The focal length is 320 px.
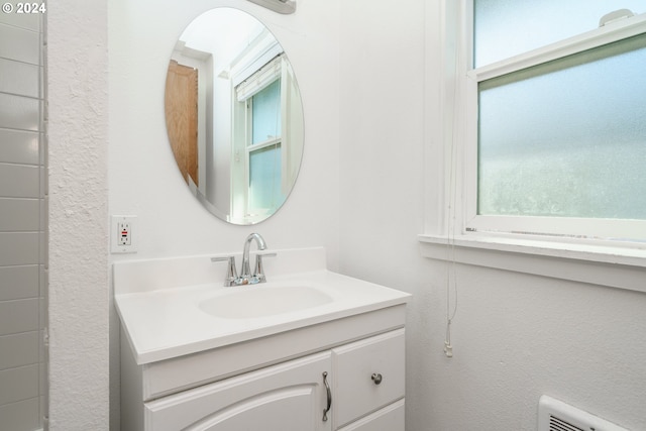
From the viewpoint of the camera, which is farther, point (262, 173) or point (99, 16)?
point (262, 173)

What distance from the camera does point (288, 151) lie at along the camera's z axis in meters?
1.37

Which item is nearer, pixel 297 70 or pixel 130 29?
pixel 130 29

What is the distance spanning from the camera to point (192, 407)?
0.65 m

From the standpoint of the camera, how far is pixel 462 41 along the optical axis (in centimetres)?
106

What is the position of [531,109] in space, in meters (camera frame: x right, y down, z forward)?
(0.61, -0.31, 0.93)

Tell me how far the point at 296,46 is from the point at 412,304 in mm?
1166

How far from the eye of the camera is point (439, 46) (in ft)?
3.47

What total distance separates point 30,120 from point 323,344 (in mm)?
1261

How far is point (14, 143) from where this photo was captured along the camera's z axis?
1101mm

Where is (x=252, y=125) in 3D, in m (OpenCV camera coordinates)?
(-0.29, -0.37, 1.30)

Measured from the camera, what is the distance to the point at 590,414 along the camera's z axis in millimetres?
727

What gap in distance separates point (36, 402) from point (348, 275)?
1288 millimetres

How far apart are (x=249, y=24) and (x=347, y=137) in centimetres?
60

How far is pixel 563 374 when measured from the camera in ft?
2.54

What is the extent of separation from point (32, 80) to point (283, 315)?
1.21 m

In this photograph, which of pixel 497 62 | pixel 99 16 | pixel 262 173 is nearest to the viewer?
pixel 99 16

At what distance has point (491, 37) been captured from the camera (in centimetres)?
103

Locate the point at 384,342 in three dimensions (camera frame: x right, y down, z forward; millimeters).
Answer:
(183, 381, 954)

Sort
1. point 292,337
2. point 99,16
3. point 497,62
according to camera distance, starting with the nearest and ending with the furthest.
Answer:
point 99,16 → point 292,337 → point 497,62

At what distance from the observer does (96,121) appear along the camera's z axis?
1.86 feet

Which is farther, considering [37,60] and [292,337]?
[37,60]

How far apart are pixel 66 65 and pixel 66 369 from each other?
52 cm
